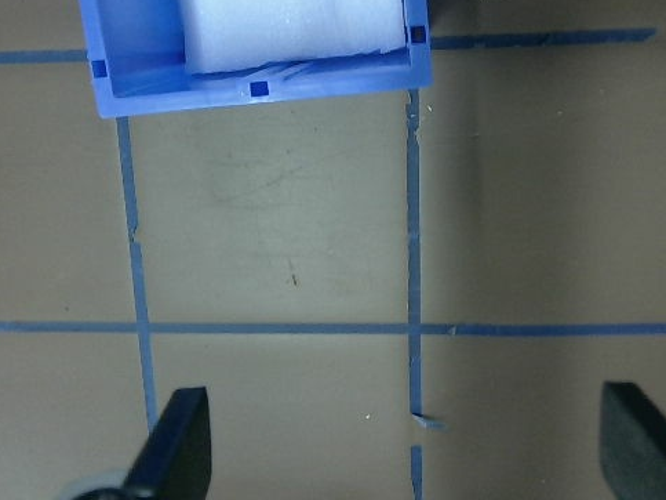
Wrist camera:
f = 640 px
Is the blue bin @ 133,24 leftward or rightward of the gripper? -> Relative to my fingers, the blue bin @ 133,24 is on my left.
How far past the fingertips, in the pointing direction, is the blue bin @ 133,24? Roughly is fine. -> Depth-wise, along the approach, the blue bin @ 133,24 lies in front of the fingers by 11 in.
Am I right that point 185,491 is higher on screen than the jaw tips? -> No.
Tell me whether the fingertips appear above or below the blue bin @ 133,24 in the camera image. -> In the camera image, the fingertips are below the blue bin @ 133,24.
